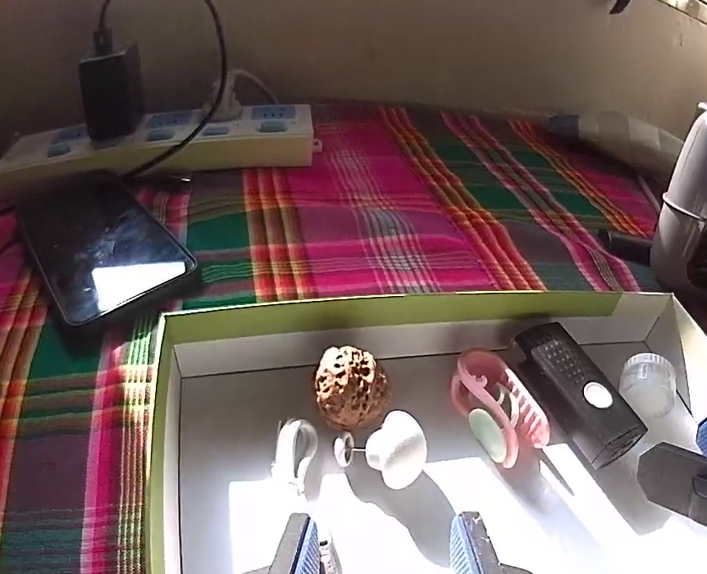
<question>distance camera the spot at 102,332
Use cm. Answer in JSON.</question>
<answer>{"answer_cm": 22.0}</answer>
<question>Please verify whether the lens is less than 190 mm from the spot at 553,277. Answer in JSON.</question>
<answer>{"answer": false}</answer>
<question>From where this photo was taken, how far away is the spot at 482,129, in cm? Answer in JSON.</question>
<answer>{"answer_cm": 48.0}</answer>
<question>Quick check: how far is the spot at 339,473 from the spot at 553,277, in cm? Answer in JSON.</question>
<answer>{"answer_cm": 18.5}</answer>
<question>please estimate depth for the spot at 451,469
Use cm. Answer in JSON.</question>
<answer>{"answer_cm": 17.6}</answer>
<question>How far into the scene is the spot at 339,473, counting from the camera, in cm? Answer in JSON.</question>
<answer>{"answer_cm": 17.1}</answer>
